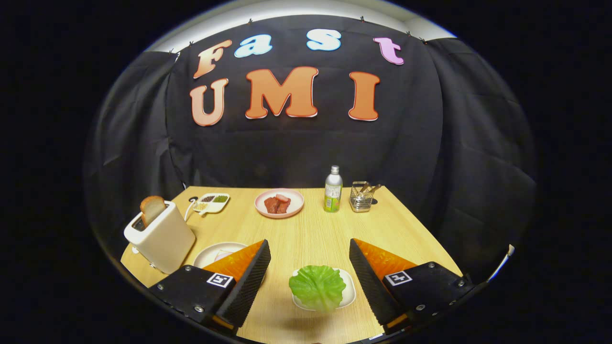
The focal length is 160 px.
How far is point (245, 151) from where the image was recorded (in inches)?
31.74

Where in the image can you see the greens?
(318, 287)

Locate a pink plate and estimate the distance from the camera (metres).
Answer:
[279, 203], 0.605 metres

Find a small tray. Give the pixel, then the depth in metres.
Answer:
(348, 292), 0.253 metres

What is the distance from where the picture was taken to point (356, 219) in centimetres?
54.5

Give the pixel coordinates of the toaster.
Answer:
[160,239]

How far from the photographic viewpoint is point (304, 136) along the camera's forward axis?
2.474 ft

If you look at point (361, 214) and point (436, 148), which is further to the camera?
point (436, 148)

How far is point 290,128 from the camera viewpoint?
741 mm

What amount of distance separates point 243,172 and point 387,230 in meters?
0.805

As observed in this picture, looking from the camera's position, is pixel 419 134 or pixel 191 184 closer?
pixel 419 134

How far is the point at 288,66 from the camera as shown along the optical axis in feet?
1.900

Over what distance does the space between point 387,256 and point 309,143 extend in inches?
28.61

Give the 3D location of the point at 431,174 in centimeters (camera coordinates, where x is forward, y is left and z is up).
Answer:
(72.4, -72.1, 2.6)

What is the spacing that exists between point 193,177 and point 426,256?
4.510 feet

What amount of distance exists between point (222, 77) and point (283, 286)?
1.095m

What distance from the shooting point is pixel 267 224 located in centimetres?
51.4

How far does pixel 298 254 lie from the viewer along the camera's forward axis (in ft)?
1.277

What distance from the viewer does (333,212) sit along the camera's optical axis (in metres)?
0.595

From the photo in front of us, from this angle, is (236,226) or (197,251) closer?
(197,251)

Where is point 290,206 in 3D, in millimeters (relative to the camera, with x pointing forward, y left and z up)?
(634, 81, -131)
